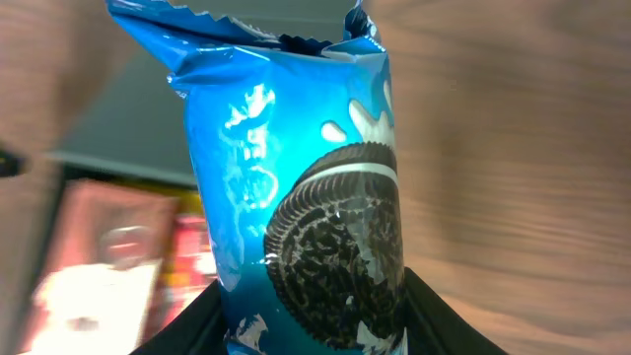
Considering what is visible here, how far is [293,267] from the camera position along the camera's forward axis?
0.208ft

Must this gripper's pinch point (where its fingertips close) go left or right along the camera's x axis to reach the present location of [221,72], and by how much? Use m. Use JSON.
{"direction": "left", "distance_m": 0.017}

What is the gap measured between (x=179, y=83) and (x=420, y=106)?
23.7 centimetres

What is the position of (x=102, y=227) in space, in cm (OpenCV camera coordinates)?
(-15.4, 3.7, 23.1)

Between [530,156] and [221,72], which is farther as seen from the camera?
[530,156]

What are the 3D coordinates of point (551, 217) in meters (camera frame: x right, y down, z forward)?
(0.181, 0.031, 0.239)

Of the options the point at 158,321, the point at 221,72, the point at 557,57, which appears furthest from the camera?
the point at 557,57

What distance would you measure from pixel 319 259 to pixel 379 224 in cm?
1.4

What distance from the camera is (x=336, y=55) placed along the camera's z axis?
0.064 metres

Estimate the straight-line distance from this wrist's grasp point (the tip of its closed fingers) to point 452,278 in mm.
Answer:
192

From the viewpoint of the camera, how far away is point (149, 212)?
0.778 feet

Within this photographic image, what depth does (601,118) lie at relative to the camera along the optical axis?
0.241m

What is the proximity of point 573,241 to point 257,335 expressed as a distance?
0.872 feet

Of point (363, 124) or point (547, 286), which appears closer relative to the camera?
point (363, 124)

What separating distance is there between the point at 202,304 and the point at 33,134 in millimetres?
381

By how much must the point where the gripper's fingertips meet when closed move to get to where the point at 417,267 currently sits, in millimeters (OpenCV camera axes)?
(83, 38, 157)

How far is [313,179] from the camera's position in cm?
6.3

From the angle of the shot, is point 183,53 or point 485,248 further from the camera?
point 485,248

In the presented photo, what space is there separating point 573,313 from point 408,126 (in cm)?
18.2

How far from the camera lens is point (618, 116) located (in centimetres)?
23.9

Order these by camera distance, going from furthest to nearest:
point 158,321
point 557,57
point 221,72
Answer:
point 557,57
point 158,321
point 221,72

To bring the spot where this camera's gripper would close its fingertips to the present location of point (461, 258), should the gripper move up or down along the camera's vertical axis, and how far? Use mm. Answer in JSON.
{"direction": "down", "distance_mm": 29}

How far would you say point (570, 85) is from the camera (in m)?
0.248

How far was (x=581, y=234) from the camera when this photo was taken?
0.235 m

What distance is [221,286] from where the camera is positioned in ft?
0.232

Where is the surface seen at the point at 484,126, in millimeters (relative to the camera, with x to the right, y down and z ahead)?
(138, -40, 255)

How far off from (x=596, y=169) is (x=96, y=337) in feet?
1.252
